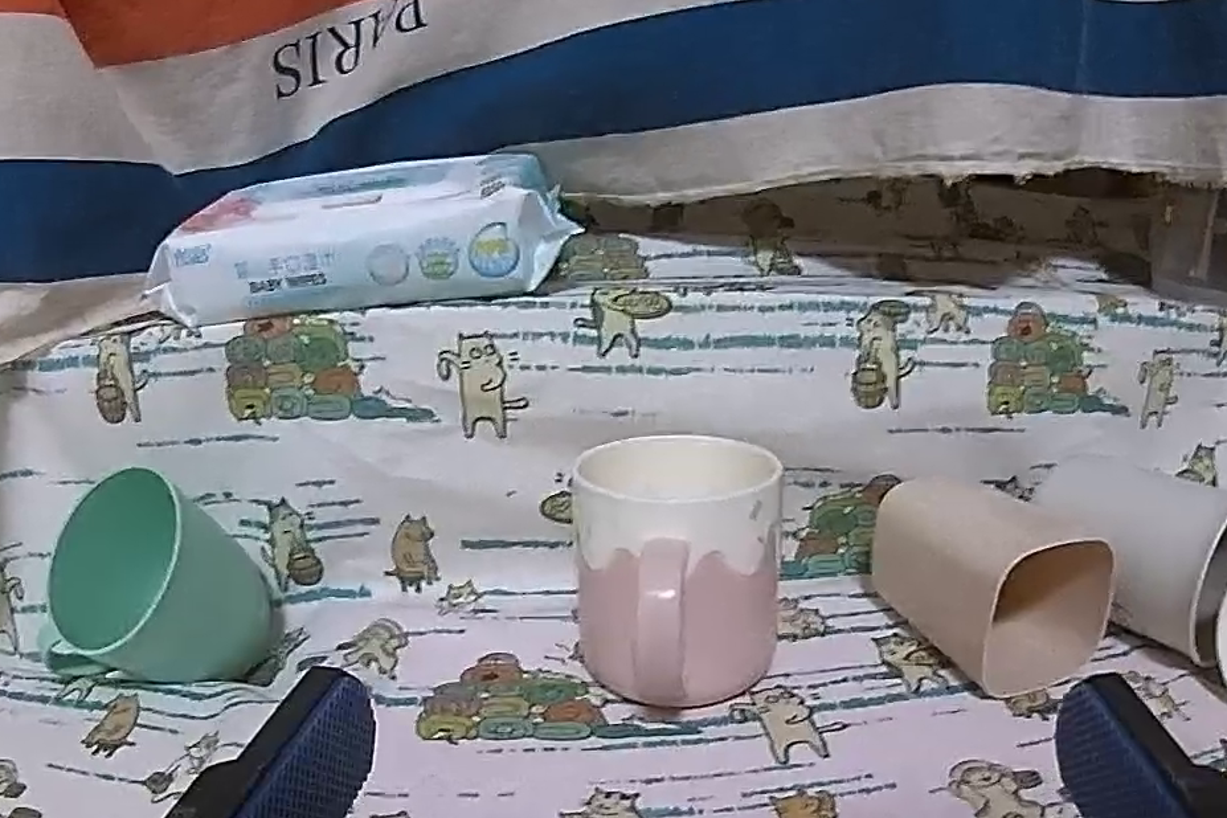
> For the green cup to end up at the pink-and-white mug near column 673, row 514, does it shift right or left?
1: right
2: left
1
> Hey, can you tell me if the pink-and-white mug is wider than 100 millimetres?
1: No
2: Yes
1
